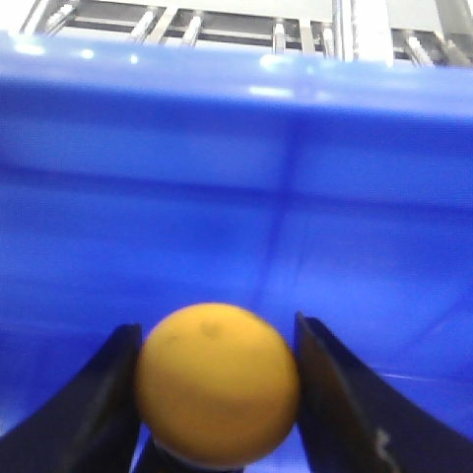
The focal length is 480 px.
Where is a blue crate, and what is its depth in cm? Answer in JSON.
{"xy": [90, 187], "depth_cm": 12.4}
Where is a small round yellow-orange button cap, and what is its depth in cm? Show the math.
Pixel: (217, 381)
Endpoints: (135, 386), (299, 386)
Size in pixels = 299 - 135 = 164 px
Actual size ~ 3.4 cm
Distance from the camera = focal length * actual size / size in pixels = 480 * 3.4 / 164 = 10.0 cm
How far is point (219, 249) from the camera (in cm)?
14.2
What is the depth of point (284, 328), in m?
0.18
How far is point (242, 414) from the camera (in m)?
0.09
